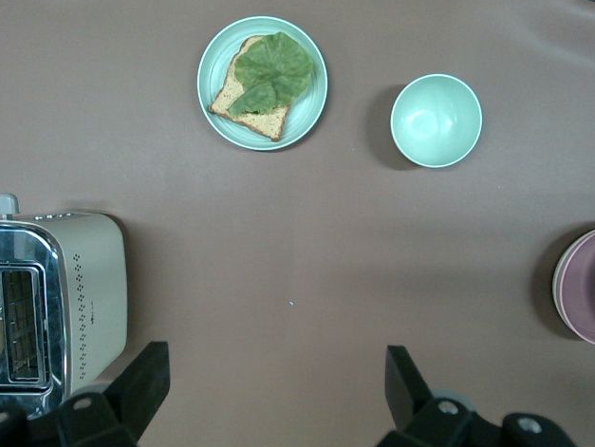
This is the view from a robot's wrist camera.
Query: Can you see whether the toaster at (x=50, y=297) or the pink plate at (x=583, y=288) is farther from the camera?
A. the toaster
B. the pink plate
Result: B
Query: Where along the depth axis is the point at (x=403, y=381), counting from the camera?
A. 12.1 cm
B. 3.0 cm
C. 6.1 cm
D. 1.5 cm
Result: A
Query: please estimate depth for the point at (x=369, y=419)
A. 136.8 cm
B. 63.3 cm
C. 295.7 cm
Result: B
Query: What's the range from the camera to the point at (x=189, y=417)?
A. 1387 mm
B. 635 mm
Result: B
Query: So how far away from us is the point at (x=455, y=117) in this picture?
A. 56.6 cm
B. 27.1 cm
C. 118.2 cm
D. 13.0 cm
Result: A
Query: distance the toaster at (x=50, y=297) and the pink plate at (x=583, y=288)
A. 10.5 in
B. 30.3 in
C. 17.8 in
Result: B
